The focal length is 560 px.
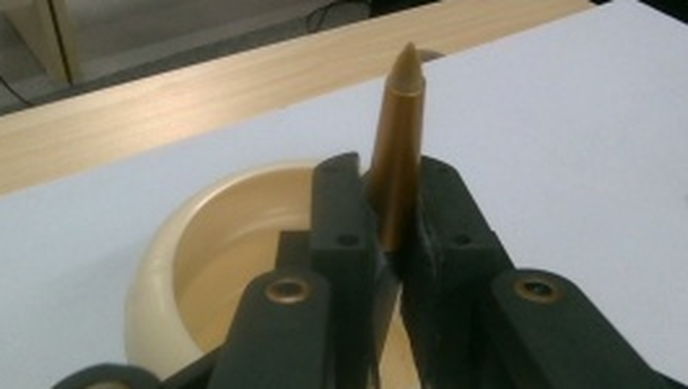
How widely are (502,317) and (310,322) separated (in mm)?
23

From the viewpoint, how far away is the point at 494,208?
316 mm

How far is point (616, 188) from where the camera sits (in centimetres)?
34.1

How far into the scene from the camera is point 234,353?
0.062 metres

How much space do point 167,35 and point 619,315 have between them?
1.548 meters

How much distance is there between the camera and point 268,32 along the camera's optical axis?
177.0 cm

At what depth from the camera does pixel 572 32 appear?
1.593 feet

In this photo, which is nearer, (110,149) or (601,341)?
(601,341)

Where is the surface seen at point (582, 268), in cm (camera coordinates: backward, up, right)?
(-29.2, -3.7, 12.1)

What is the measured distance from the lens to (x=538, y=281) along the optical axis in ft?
0.247

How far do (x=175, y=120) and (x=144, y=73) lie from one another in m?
1.224

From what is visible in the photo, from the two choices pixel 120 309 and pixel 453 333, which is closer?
pixel 453 333

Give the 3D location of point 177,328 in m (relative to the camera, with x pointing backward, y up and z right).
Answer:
(-0.113, -0.027, -0.033)

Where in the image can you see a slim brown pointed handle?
(398, 133)

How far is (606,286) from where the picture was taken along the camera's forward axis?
285 mm

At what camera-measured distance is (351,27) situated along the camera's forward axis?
1.607ft

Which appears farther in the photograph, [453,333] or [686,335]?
[686,335]

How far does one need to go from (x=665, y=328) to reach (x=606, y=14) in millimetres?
351
